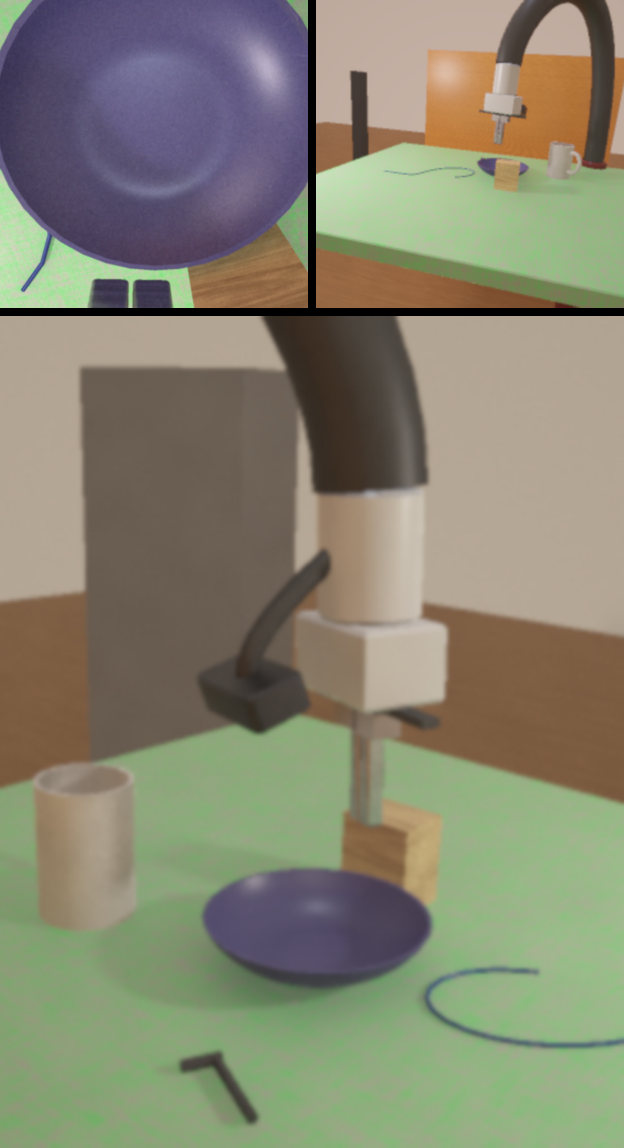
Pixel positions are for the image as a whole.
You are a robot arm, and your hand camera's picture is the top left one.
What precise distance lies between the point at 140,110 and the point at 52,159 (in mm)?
51

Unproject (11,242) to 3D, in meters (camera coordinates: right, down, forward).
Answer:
(-0.087, 0.054, 0.202)

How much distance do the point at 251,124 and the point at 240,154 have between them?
1.6 cm

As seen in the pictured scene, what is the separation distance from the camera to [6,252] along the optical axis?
0.205m

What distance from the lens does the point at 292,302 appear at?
150mm

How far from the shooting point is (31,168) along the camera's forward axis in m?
0.162

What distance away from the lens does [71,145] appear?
6.81 inches

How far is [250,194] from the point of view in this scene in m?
0.173

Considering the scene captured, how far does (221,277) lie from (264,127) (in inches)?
3.12

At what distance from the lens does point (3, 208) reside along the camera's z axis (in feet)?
0.635

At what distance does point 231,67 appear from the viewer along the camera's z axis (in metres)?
0.160

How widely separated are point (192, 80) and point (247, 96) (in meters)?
0.028

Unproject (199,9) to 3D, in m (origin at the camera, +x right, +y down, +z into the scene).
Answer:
(0.020, -0.063, 0.145)

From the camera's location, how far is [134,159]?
17.9cm
